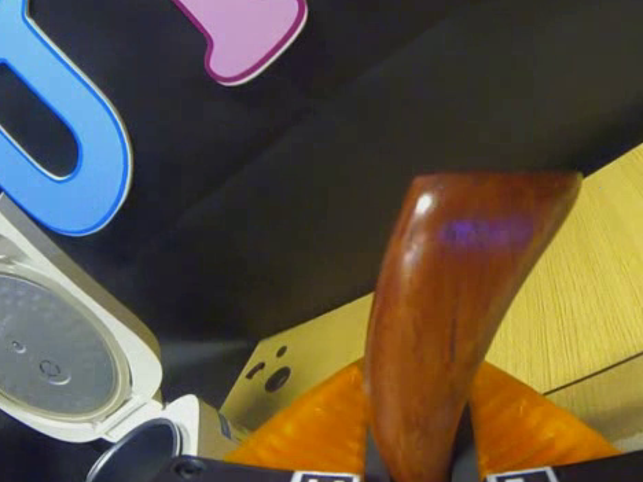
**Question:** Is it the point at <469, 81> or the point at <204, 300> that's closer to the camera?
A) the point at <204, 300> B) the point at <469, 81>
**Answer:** B

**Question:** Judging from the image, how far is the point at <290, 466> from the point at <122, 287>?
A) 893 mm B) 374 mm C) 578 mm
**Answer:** C

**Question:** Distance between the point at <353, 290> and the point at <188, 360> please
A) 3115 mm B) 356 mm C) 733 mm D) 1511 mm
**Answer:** B

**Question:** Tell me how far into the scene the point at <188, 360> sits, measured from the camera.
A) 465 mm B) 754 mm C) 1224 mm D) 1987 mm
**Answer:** B

